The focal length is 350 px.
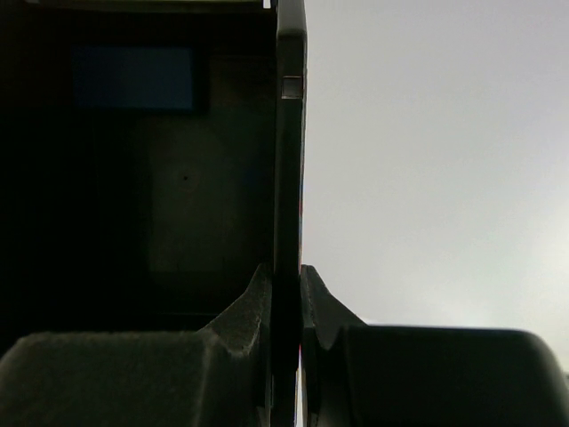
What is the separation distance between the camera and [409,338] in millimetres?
34

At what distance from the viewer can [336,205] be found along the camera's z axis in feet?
1.593

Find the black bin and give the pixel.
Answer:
(289, 133)

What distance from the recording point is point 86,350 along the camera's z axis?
3.3 centimetres

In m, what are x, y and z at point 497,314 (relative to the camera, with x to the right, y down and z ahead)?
(0.288, 0.133, 0.484)

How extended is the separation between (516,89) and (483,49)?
6.4 centimetres

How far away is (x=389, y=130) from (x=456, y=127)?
0.270ft

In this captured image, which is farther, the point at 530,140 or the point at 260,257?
the point at 530,140

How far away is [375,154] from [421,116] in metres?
0.073

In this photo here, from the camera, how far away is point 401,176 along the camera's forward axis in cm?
46.4

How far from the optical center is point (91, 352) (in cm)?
3.3

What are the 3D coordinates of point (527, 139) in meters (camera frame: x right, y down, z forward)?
(0.293, -0.099, 0.429)

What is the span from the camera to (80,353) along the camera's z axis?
0.033 m

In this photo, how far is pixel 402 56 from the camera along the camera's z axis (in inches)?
16.90

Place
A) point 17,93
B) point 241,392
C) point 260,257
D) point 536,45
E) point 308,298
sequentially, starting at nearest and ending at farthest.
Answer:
point 241,392, point 308,298, point 17,93, point 260,257, point 536,45

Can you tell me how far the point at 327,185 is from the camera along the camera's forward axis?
18.94 inches

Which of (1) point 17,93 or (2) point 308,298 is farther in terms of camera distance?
(1) point 17,93

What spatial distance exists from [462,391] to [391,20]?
0.478 metres
